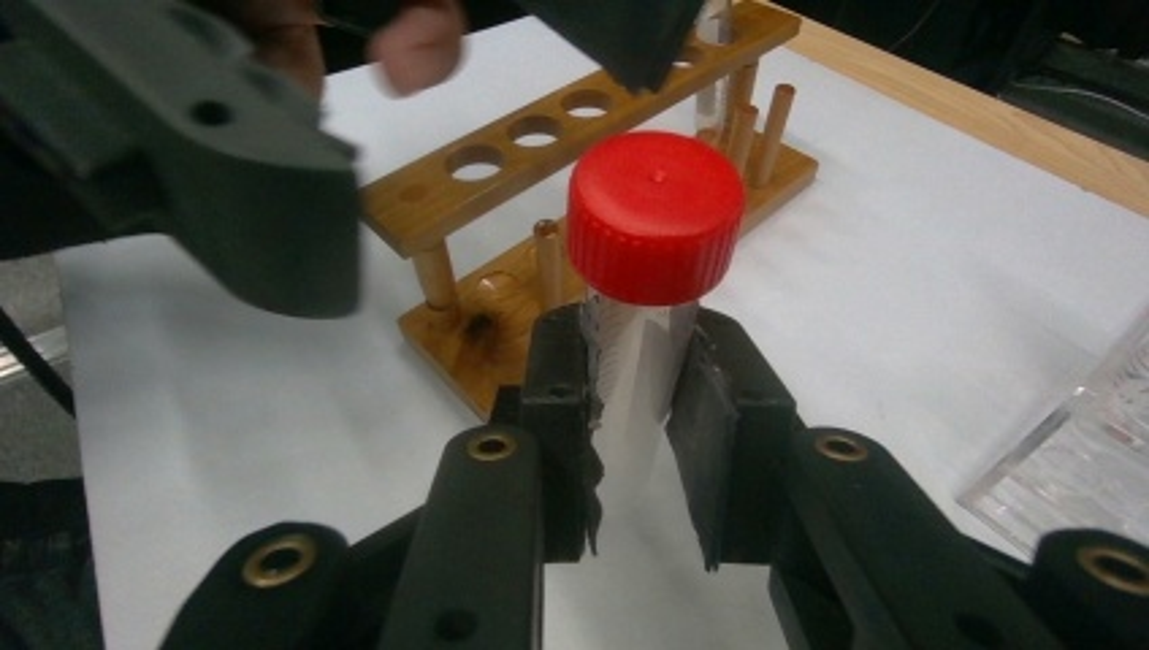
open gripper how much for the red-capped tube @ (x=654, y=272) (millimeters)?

17

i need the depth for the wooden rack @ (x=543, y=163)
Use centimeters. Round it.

22

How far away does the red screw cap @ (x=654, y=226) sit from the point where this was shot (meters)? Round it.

0.05

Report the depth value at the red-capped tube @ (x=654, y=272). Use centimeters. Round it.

6

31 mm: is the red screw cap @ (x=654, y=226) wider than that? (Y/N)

N

